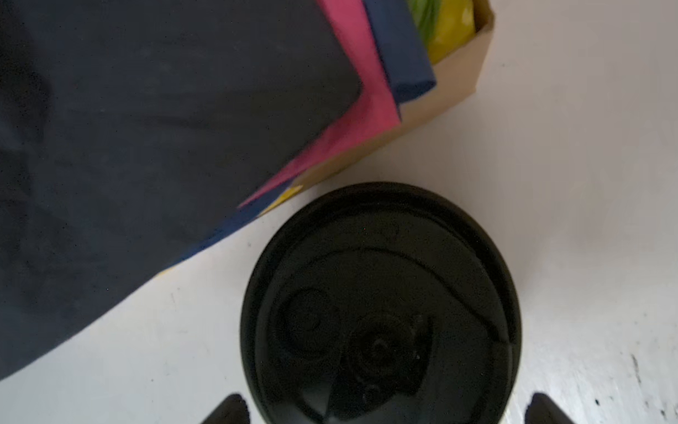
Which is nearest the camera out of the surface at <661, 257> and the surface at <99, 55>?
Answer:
The surface at <99, 55>
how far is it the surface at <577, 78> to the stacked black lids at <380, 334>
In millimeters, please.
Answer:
108 mm
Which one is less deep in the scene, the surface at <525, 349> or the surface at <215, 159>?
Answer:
The surface at <215, 159>
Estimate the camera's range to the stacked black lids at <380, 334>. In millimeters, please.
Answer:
103 mm
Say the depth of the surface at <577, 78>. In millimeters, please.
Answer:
123 mm
